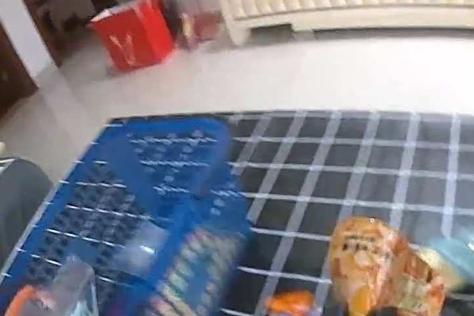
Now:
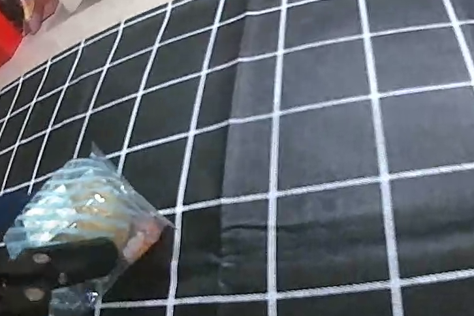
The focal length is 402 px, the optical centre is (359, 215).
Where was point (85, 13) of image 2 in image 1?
[250, 53]
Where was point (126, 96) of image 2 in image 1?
out of view
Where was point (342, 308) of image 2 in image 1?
out of view
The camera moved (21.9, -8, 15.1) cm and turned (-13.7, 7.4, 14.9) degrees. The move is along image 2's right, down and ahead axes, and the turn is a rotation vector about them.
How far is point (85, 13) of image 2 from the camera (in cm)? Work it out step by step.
Match in image 1: (250, 53)
Lens distortion: too large to triangulate
Depth ≈ 116.9 cm
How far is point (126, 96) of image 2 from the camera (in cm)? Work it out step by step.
Match in image 1: out of view, so can't triangulate
Depth ≈ 24.1 cm
